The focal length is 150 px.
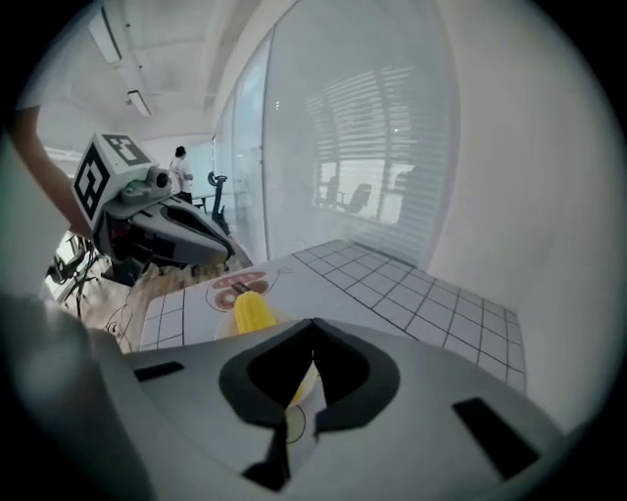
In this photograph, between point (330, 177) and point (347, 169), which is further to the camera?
point (330, 177)

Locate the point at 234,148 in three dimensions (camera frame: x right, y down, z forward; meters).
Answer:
(-0.919, -1.161, 1.403)

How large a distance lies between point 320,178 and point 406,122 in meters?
0.37

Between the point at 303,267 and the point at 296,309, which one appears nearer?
the point at 296,309

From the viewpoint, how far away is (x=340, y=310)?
242 mm

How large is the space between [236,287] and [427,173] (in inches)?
20.92

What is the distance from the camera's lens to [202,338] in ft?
0.57

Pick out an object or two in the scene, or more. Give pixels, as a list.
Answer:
- corn cob (254, 312)

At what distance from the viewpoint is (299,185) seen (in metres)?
0.70

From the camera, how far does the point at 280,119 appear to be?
0.67m

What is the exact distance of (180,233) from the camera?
11.0cm

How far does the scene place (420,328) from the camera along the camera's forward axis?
0.634ft

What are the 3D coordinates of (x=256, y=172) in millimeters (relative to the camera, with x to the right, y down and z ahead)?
(-453, -593, 1045)

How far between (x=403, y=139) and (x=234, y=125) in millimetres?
1920

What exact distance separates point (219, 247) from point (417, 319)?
12.30 inches

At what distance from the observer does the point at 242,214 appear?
158.5 centimetres

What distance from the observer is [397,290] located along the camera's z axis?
0.28 m

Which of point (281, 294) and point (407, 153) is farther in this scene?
point (407, 153)
